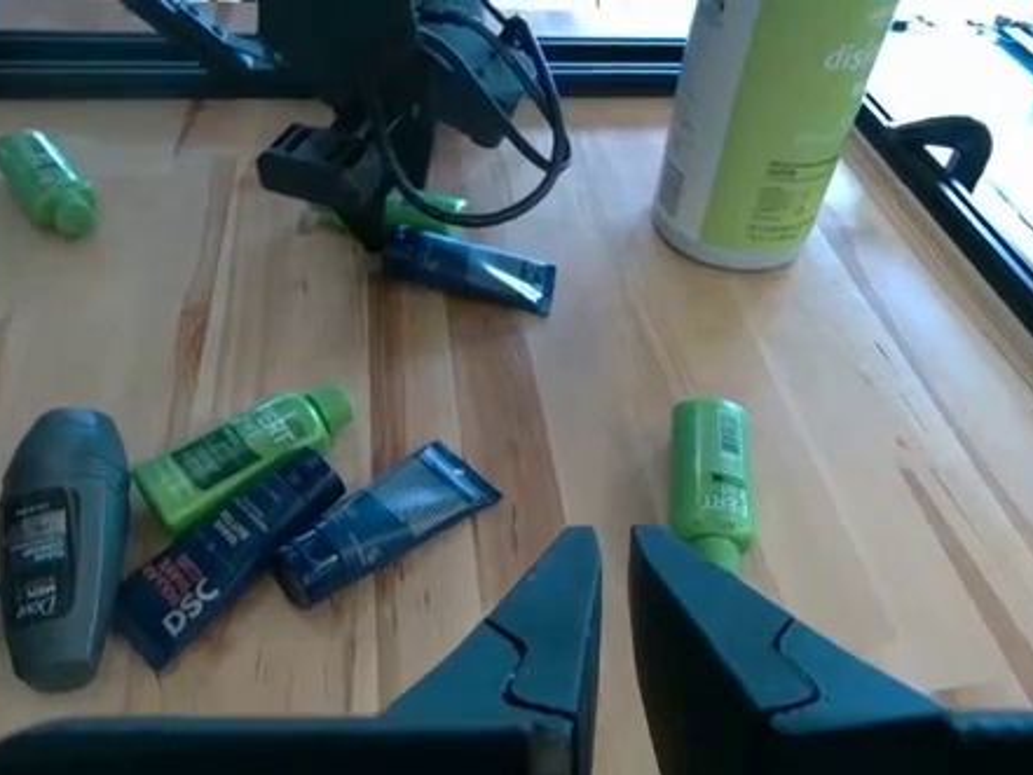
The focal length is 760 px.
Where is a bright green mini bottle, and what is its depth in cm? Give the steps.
Position in the image: (50, 186)
Opposite edges: (22, 205), (69, 164)
Span in the image = √((69 − 22)² + (205 − 164)²) = 62 px
Physical span ≈ 3.7 cm
Depth = focal length × physical span / span in the image = 760 × 3.7 / 62 = 45.4 cm
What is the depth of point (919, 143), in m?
0.581
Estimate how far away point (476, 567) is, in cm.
33.3
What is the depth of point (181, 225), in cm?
47.0
